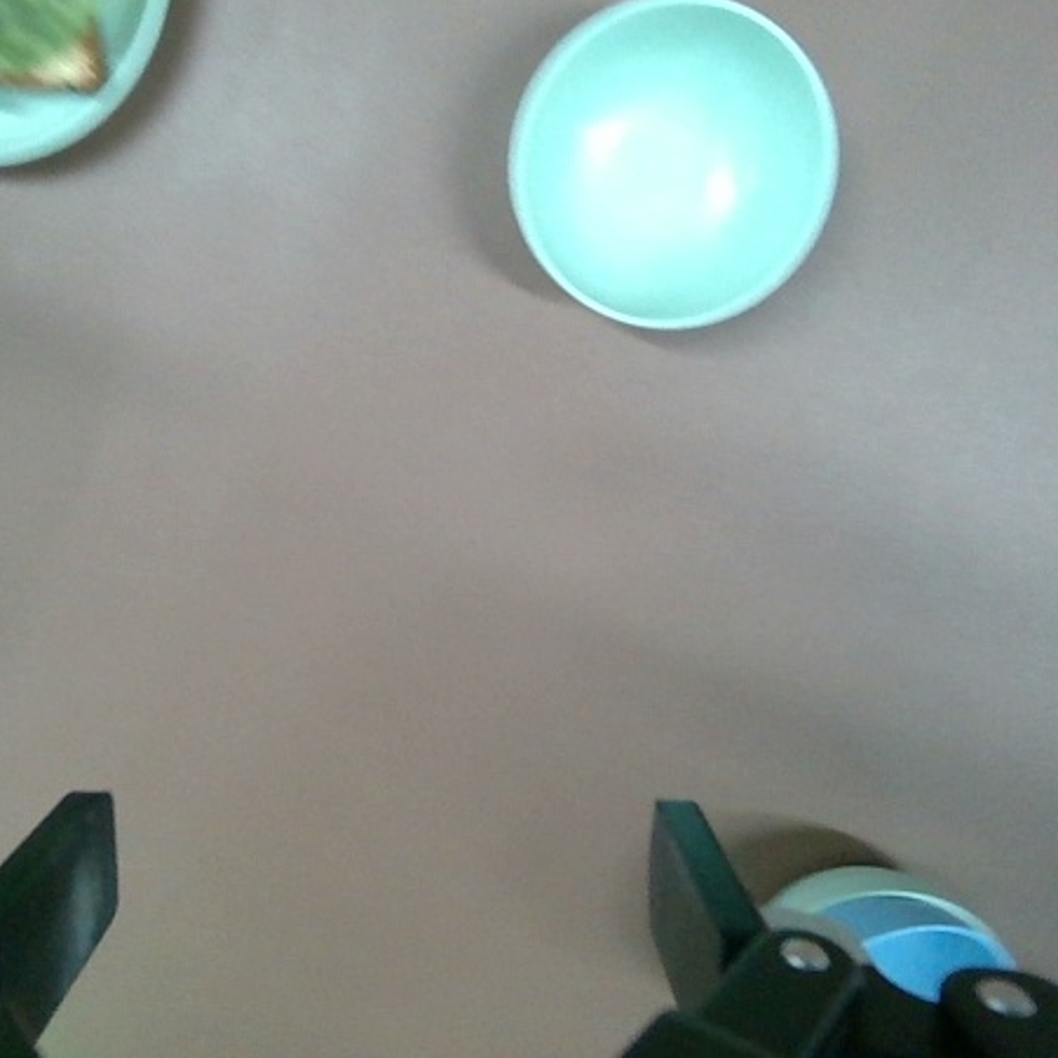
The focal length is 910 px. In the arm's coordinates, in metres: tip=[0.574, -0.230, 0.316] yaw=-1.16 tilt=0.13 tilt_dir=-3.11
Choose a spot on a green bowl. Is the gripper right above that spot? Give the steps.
Green bowl: at (676, 148)
Where the gripper would land: (451, 495)
Error right in the picture ≈ 0.108 m
Error up in the picture ≈ 0.169 m
Picture right, in the arm's axes = (cos(yaw), sin(yaw)) = (cos(-1.16), sin(-1.16)) = (0.399, -0.917)
Picture up, in the arm's axes = (-sin(yaw), cos(yaw)) = (0.917, 0.399)
Move = error right × picture right + error up × picture up = 0.108 × (0.399, -0.917) + 0.169 × (0.917, 0.399) = (0.198, -0.032) m
Goal = tip + move = (0.574, -0.230) + (0.198, -0.032) = (0.772, -0.262) m
Distance to move = √(0.198² + (-0.032)²) = 0.201 m
Lined up (within 0.02 m)? 0.201 ≥ 0.02, so no
